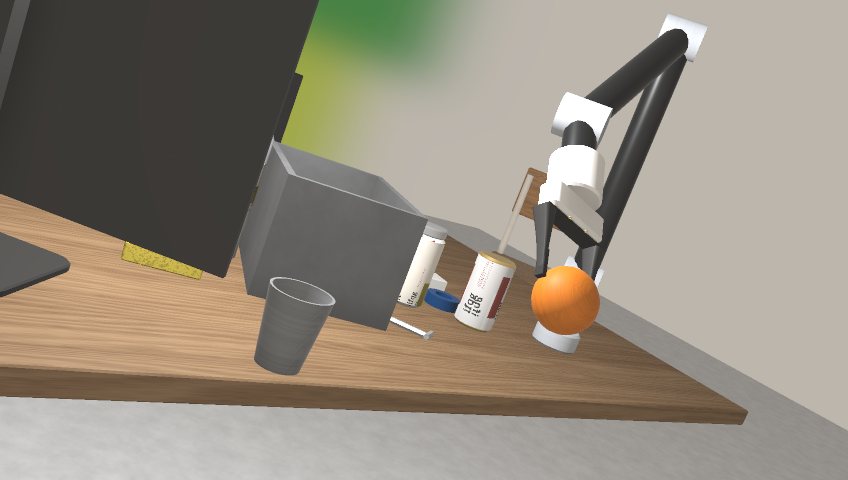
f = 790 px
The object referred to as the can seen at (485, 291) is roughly 13 centimeters long.
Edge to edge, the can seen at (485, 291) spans 6 centimeters.
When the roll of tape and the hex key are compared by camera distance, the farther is the roll of tape.
